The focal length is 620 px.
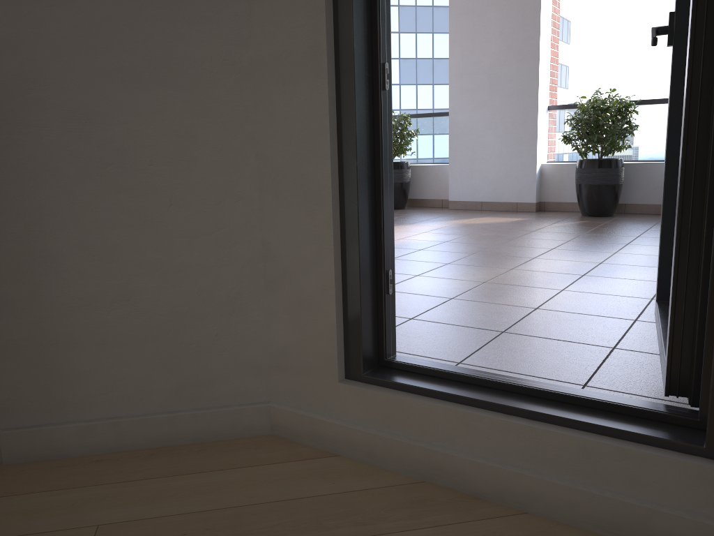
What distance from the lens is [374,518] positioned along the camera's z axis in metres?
1.36

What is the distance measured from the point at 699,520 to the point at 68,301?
1.53 meters

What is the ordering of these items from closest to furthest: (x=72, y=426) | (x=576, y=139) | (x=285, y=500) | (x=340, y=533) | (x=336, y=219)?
(x=340, y=533) < (x=285, y=500) < (x=336, y=219) < (x=72, y=426) < (x=576, y=139)

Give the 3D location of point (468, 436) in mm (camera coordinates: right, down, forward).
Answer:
(259, 391, 1437)

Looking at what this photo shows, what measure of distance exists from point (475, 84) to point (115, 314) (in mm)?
5738

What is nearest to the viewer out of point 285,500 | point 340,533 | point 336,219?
point 340,533

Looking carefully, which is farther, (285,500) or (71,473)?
(71,473)

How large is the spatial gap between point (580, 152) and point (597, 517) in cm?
518

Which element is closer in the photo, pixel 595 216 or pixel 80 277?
pixel 80 277

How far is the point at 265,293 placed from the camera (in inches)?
67.7

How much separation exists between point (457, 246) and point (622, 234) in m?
1.38

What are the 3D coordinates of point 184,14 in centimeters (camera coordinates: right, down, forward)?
(-43, -64, 155)

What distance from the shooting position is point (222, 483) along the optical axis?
1.53 meters

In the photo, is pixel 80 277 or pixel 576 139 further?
pixel 576 139

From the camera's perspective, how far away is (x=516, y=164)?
6.54 m

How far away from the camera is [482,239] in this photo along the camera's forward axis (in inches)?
185

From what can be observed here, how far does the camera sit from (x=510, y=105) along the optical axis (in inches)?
255

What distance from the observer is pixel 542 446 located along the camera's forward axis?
1339mm

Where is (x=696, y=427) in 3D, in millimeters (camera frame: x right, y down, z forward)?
(693, 326, 1264)

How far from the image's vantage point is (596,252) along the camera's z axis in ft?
13.2

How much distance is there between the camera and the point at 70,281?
1.61 meters

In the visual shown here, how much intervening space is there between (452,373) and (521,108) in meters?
5.42

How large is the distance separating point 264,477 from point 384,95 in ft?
3.31
